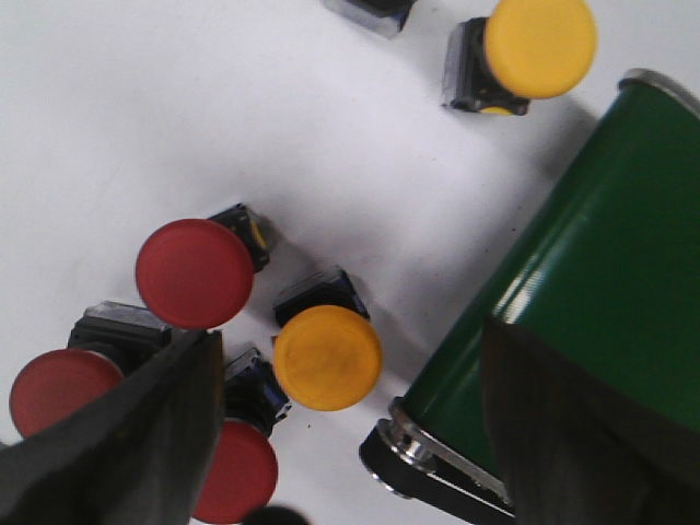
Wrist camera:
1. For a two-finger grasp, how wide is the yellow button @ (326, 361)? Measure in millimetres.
The yellow button @ (326, 361): about 37 mm.
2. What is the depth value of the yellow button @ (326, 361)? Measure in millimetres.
Around 186 mm.
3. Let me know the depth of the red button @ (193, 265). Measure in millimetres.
178 mm.
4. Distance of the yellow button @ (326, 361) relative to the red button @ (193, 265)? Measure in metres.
It comes to 0.056 m.
